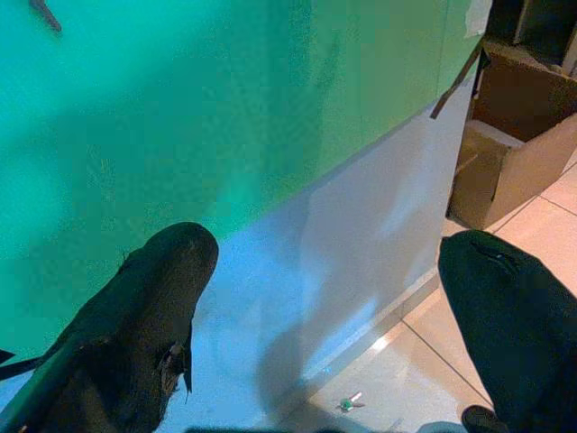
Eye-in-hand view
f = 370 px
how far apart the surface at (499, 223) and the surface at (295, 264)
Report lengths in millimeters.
815 mm or so.
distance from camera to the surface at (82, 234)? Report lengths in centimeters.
It's roughly 26.0 cm from the lens.
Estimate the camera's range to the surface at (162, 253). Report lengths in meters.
0.079 m from the camera.
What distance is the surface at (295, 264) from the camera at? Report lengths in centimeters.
50.3 cm or so.
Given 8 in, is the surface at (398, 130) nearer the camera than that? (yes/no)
No
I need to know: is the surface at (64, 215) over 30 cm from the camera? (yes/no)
No
